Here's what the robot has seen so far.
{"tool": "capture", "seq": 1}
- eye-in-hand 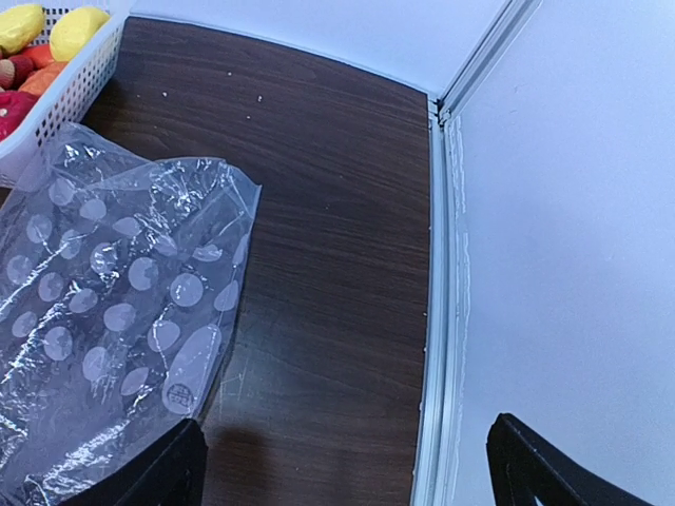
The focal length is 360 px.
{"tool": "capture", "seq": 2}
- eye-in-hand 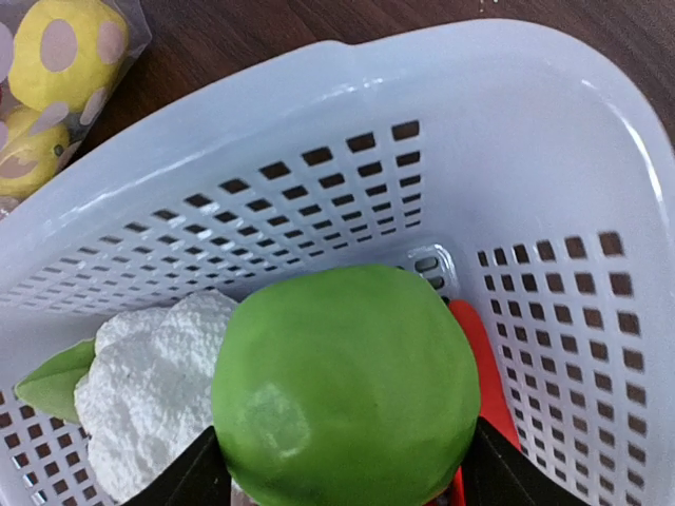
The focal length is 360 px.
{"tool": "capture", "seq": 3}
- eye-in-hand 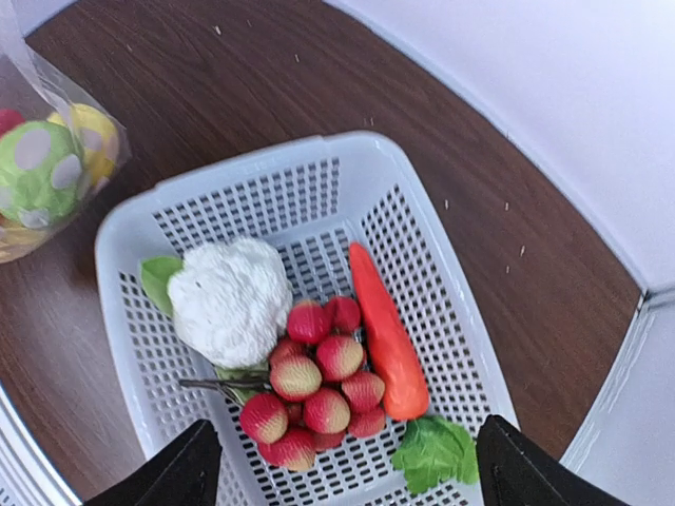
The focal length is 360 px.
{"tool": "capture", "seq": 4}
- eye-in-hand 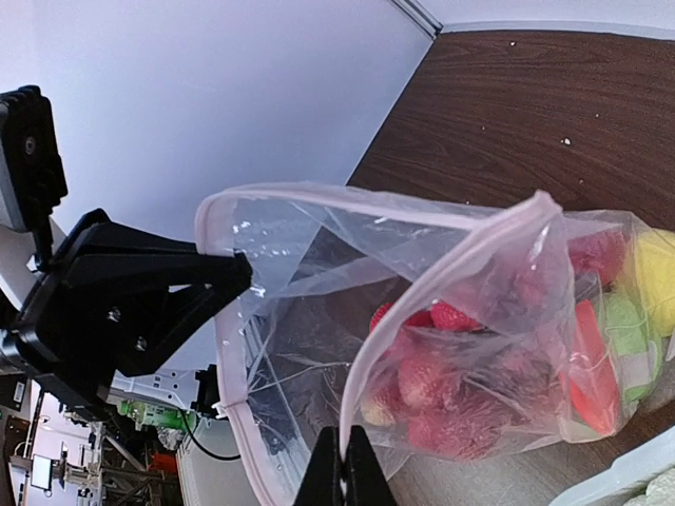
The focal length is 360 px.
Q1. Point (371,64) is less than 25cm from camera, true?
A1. no

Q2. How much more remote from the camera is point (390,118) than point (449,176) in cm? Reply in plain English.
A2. Roughly 15.9cm farther from the camera.

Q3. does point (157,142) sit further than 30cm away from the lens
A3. yes

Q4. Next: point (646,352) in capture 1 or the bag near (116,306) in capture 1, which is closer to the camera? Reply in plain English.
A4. Point (646,352) in capture 1 is the nearer one.

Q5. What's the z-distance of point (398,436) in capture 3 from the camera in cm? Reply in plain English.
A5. Depth: 31.6cm.

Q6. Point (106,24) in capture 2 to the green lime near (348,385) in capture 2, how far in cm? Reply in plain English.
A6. ~21.0cm

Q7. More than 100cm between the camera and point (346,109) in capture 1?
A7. no

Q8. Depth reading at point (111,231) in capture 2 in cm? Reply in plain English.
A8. Estimated at 8.0cm.

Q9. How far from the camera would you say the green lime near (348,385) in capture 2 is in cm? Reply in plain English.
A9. Somewhere near 6.4cm.

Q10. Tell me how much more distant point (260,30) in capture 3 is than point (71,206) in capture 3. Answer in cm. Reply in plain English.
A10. Roughly 22.7cm farther from the camera.

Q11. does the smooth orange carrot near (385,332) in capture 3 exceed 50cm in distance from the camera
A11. no

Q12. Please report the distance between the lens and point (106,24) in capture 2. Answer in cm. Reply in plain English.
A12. The camera is 13.8cm from point (106,24) in capture 2.

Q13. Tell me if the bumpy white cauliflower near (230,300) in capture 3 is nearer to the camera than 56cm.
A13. yes

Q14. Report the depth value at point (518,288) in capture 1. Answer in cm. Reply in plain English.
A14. Looks like 29.6cm.

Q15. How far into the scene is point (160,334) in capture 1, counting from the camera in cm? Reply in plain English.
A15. Somewhere near 23.1cm.

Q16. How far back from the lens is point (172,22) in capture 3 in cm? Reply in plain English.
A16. Looks like 43.8cm.

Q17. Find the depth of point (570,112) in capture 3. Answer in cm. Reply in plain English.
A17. About 37.6cm from the camera.

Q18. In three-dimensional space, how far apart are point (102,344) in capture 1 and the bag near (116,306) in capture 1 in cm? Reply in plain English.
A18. Best guess: 3.3cm.

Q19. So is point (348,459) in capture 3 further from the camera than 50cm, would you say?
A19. no

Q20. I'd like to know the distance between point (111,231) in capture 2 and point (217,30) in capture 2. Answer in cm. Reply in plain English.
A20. approx 16.0cm

